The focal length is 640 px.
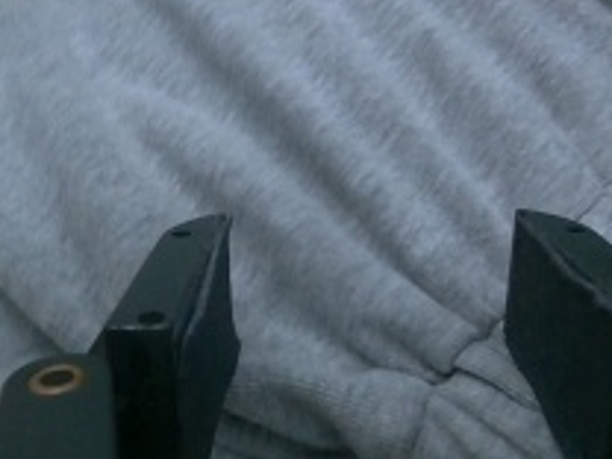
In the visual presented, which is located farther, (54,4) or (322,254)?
(54,4)

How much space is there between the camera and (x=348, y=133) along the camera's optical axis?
0.126 meters

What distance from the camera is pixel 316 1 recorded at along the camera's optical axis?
0.161 metres

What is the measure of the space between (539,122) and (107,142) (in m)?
0.089

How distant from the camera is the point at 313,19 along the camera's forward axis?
0.156 m

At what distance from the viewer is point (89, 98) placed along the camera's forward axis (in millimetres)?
133

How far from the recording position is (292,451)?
98mm

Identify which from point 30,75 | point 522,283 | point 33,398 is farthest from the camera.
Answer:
point 30,75

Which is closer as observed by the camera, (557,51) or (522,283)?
(522,283)

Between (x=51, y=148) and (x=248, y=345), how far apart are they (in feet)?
0.188

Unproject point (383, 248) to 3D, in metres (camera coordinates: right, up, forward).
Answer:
(0.013, -0.003, 0.108)

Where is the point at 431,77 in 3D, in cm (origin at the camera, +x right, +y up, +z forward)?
(2.9, 3.5, 14.5)

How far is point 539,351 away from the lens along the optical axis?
84 millimetres

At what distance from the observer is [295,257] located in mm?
107

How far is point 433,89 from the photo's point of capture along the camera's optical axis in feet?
0.466

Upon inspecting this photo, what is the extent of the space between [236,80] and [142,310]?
0.259 ft

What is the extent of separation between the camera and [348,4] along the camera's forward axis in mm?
162

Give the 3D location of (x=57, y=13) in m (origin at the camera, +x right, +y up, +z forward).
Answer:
(-0.061, 0.053, 0.156)

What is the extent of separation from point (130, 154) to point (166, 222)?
0.019 m

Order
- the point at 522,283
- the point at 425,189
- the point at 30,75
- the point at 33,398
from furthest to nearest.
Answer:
1. the point at 30,75
2. the point at 425,189
3. the point at 522,283
4. the point at 33,398

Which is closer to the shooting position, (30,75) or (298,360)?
(298,360)

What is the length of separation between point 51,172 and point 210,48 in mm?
48
